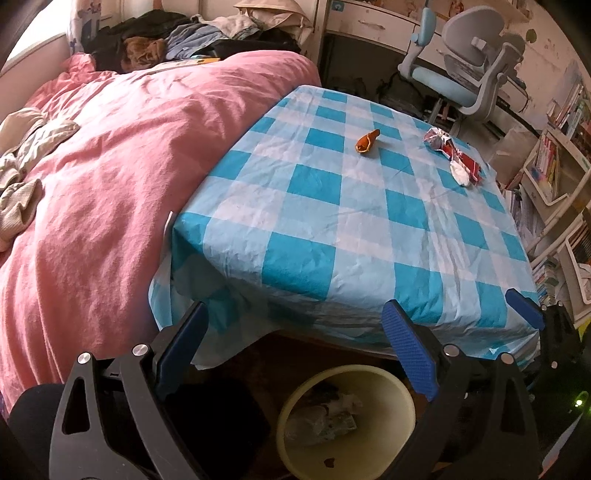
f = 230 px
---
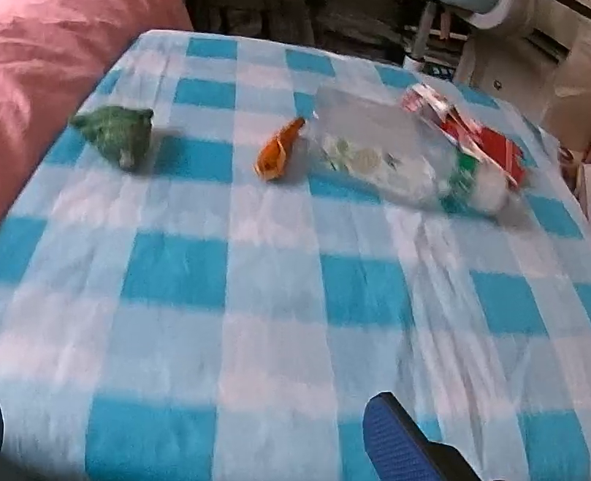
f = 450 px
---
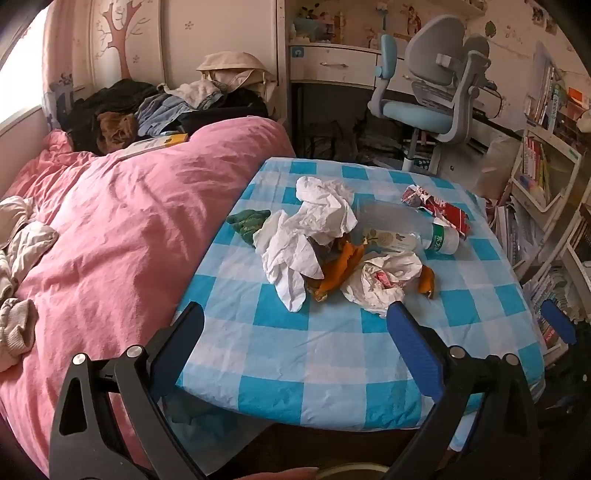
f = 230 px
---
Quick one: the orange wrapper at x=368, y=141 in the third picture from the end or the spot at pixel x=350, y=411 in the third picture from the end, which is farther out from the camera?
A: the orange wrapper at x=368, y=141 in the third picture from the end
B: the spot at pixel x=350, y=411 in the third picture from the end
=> B
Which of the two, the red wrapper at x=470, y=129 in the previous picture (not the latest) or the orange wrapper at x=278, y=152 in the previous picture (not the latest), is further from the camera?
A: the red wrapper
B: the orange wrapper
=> A
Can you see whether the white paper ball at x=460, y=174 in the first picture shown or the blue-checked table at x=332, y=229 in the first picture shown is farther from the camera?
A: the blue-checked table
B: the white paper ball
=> B
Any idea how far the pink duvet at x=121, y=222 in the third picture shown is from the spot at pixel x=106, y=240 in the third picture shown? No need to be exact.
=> 4 cm
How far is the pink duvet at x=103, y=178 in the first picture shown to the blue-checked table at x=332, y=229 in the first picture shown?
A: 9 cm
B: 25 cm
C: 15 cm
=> B
